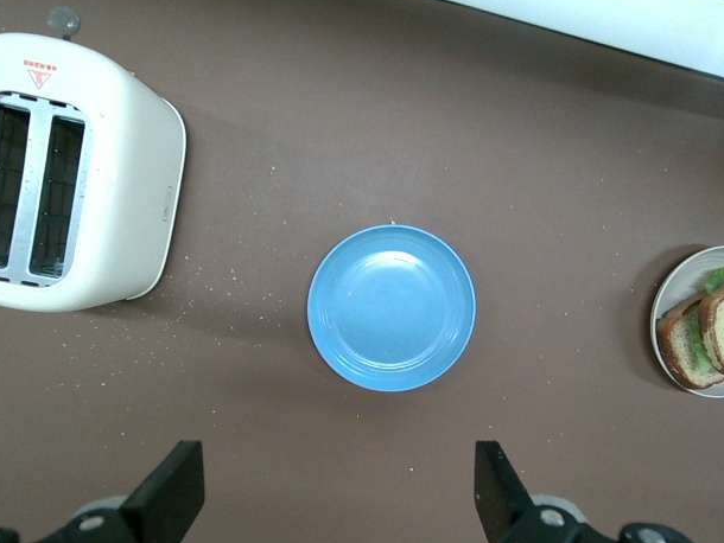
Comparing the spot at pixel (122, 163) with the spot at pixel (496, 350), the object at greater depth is the spot at pixel (496, 350).
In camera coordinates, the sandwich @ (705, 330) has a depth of 21 inches.
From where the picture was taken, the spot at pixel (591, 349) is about 23 inches away.
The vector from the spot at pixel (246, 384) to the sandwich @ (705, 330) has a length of 22 inches.
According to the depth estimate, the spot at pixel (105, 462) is 22 inches from the camera.
